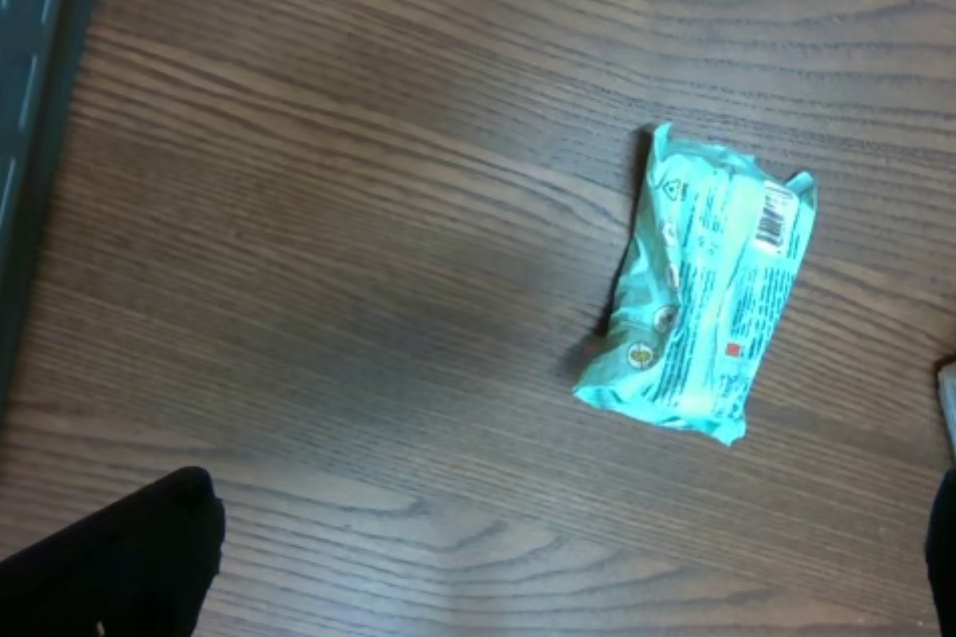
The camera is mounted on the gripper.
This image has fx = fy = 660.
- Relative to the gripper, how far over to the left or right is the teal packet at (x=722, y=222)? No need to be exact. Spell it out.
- right seven centimetres
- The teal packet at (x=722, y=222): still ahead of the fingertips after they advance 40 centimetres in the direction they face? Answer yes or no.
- no
